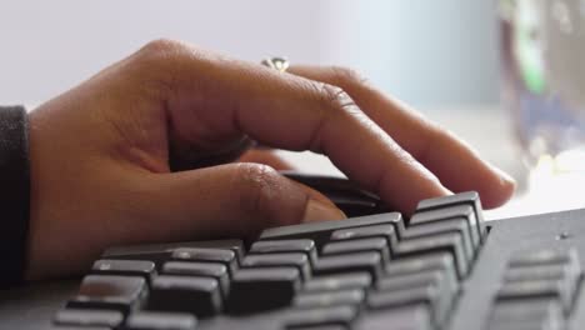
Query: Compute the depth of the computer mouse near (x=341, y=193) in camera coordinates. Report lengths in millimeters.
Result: Approximately 471 millimeters.
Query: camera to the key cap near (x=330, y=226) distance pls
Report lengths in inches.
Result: Approximately 15.7 inches.
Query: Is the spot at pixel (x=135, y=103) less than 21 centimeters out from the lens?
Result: No.
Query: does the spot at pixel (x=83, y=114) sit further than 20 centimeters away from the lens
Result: Yes.
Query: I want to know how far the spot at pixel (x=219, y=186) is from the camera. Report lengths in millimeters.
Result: Approximately 442 millimeters.
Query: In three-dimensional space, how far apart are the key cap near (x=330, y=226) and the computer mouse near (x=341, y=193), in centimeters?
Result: Approximately 7.3 centimeters.
